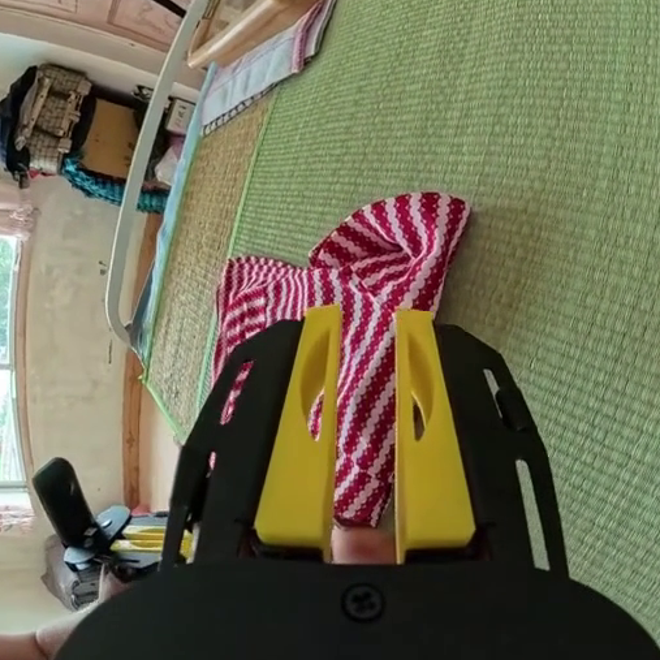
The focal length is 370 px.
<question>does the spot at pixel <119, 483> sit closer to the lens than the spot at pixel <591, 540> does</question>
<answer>no</answer>
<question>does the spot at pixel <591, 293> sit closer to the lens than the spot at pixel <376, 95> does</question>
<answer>yes</answer>
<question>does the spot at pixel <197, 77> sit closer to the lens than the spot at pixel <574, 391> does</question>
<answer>no</answer>
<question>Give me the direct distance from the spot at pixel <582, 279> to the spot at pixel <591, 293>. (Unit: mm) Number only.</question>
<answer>9</answer>
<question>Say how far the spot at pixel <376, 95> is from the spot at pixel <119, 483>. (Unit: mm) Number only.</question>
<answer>3552</answer>
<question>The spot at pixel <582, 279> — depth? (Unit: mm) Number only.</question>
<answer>166</answer>
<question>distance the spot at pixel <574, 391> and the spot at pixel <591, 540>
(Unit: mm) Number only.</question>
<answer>88</answer>
